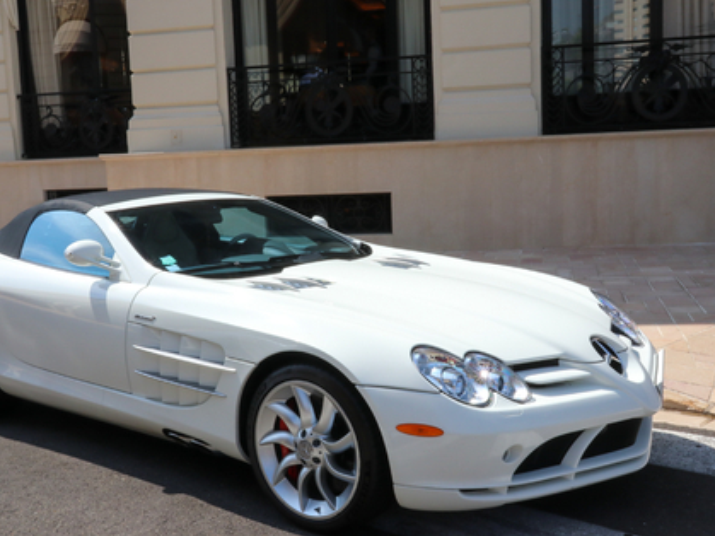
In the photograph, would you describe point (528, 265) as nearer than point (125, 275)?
No

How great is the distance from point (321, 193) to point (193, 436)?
25.9ft

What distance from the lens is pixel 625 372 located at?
398cm

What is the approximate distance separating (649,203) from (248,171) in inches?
196

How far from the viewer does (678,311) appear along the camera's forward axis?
305 inches

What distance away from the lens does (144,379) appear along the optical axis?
4483 millimetres

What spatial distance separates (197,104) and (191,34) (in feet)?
2.97

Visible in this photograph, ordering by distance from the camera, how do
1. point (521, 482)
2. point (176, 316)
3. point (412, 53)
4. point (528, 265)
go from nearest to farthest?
point (521, 482) < point (176, 316) < point (528, 265) < point (412, 53)

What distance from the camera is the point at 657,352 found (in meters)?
4.45

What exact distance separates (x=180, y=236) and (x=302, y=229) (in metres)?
0.84

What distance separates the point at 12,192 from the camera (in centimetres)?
1425

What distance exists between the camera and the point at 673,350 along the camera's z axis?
260 inches

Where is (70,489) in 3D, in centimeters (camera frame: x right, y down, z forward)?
(-138, 106, 449)

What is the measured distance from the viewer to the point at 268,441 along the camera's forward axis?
3.99 metres

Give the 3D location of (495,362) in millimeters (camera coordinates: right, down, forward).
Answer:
(540, 370, 3701)

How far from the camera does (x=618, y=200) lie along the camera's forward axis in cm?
1126

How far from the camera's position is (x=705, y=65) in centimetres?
1158

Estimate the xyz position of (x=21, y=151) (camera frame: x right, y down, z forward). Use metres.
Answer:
(-5.24, -1.82, 14.49)

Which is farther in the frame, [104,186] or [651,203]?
[104,186]

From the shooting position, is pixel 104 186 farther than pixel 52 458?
Yes

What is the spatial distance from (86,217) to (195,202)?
0.62 m

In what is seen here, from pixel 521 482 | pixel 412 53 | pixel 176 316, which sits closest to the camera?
pixel 521 482

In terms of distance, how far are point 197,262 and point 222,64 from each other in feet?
25.9
